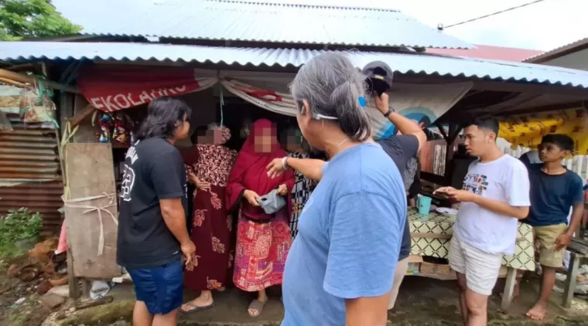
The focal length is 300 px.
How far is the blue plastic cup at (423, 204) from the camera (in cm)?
341.0
